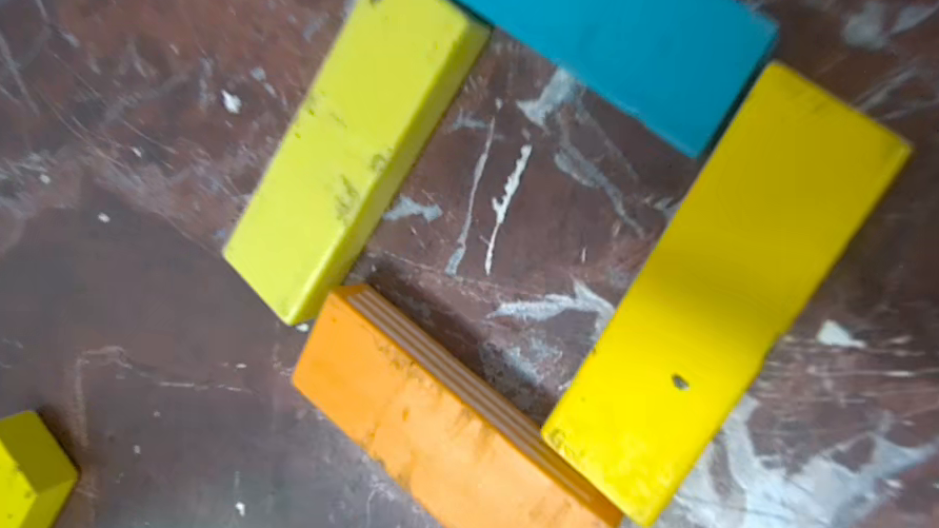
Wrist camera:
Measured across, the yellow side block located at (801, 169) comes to three centimetres.
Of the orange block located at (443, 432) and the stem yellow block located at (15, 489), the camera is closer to the orange block.
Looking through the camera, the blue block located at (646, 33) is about fifteen centimetres away.
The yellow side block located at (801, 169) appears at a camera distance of fourteen centimetres.
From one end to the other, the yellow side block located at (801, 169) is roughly nine centimetres.
